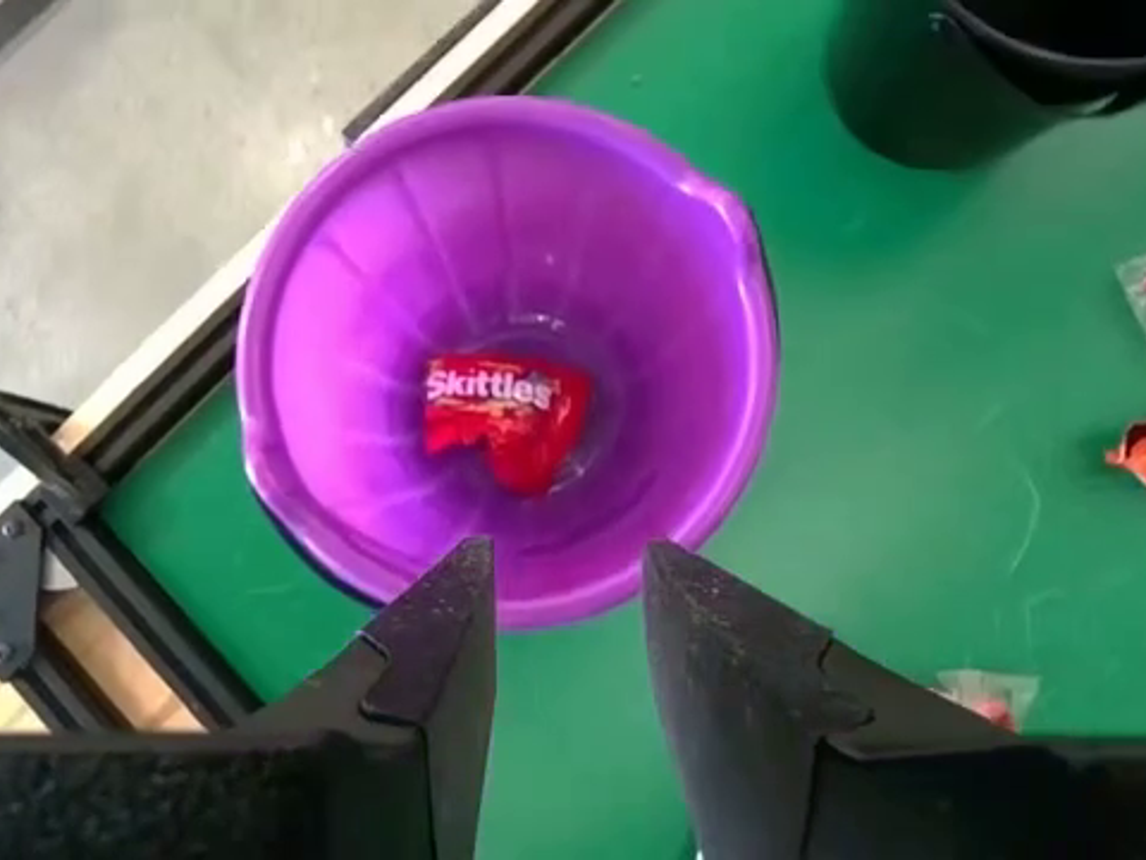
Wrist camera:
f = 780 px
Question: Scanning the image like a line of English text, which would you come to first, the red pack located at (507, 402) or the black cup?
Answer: the red pack

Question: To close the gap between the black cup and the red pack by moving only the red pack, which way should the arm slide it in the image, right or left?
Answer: right

